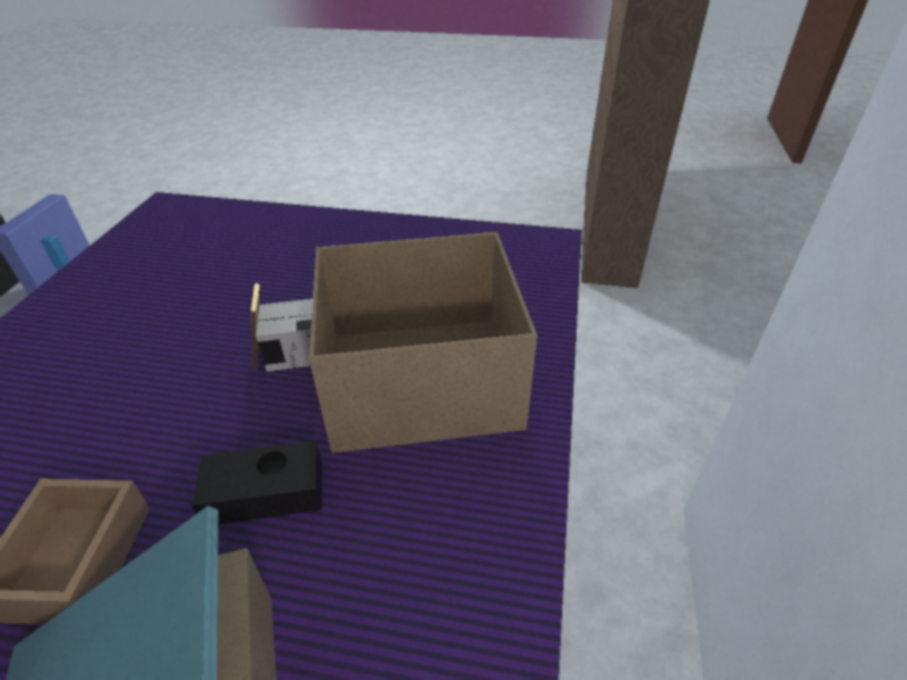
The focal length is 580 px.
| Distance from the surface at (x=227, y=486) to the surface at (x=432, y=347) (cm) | 23 centimetres |
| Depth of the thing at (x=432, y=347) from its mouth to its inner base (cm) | 13 centimetres |
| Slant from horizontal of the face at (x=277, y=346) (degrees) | 90° |
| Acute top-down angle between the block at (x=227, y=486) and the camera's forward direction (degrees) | 81° |
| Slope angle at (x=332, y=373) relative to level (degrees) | 90° |
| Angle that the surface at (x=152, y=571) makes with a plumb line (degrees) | 57° |
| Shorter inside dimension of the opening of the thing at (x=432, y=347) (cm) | 18 centimetres |
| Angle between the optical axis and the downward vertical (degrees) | 49° |
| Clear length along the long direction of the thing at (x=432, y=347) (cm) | 20 centimetres |
